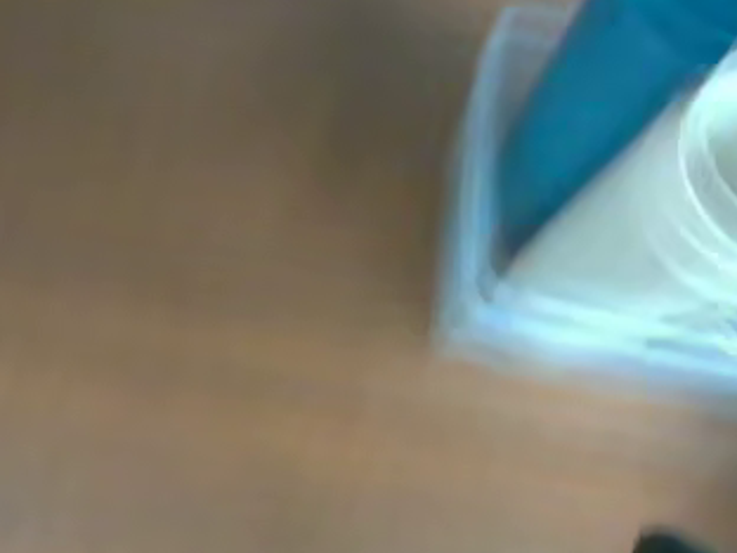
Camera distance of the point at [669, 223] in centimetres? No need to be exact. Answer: about 33 cm
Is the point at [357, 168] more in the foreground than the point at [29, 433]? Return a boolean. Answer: false
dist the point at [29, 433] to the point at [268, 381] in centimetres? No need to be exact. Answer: about 14 cm
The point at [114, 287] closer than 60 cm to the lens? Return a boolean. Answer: true
